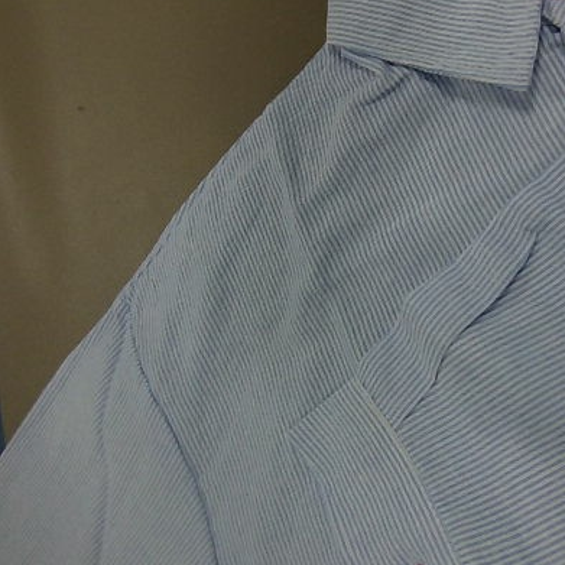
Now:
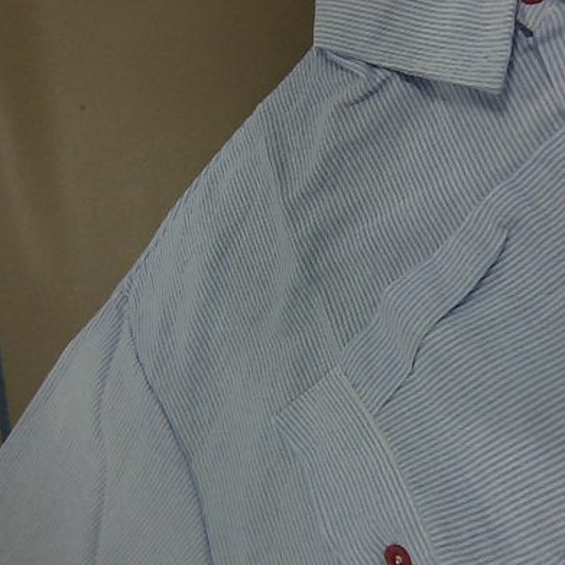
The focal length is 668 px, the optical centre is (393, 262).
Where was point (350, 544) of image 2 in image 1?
out of view
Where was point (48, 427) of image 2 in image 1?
[45, 442]
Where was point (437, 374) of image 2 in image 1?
[462, 386]
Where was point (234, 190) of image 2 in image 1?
[243, 193]
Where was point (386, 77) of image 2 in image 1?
[404, 75]
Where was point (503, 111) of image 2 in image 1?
[529, 110]
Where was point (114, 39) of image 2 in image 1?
[114, 38]
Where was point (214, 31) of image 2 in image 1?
[220, 29]
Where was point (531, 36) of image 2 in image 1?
[558, 32]
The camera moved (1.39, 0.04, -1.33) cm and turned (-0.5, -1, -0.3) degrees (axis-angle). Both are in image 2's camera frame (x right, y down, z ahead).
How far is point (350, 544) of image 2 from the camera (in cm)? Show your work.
In image 1: out of view, so can't triangulate
Estimated depth ≈ 28.5 cm
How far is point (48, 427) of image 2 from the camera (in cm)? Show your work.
In image 1: (45, 442)
Lens distortion: small
With the camera's turn undone = (45, 442) rotated by (0.5, 1, 0.3) degrees = (60, 432)
Parallax in x = 60 - 48 = 12 px
Pixels from centre = 60 - 393 = -333 px
Depth = (focal length * move right - pixels from centre * move ahead) / parallax = (668 * 1.39 - (-333) * (-1.33)) / 12 = (928.52 - 442.89) / 12 = 485.63 / 12 = 40.5 cm
